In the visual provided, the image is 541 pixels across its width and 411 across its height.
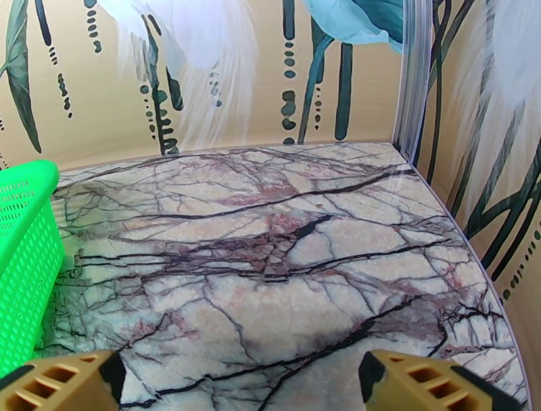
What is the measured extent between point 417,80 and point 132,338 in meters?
0.463

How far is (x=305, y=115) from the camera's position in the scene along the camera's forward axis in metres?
0.404

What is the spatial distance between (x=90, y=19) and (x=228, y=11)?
20.6cm

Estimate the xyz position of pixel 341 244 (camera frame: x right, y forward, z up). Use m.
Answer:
(0.082, 0.252, -0.032)

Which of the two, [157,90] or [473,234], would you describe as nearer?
[473,234]

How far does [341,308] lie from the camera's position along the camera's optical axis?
0.203m

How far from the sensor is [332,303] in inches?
8.15

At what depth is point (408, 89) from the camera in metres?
0.345

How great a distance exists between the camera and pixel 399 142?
396mm

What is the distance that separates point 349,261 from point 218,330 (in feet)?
0.414

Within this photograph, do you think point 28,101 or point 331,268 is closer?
point 331,268

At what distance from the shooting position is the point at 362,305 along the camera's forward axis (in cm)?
20.3

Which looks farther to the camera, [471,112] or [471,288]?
[471,112]

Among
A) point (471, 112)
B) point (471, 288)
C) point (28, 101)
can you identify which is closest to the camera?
point (471, 288)

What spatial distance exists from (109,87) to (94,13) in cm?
12.7

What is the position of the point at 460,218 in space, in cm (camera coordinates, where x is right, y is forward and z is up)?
(26.9, 28.8, -1.1)

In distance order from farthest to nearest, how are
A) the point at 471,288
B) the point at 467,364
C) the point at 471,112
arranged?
the point at 471,112
the point at 471,288
the point at 467,364

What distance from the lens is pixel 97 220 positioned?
28.9cm

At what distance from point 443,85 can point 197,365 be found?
1.398 feet

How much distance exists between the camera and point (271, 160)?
35.0 cm

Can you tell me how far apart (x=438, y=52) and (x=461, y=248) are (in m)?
0.269

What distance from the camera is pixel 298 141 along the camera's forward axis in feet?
1.419

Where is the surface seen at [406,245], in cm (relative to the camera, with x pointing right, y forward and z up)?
(15.0, 24.5, -3.5)
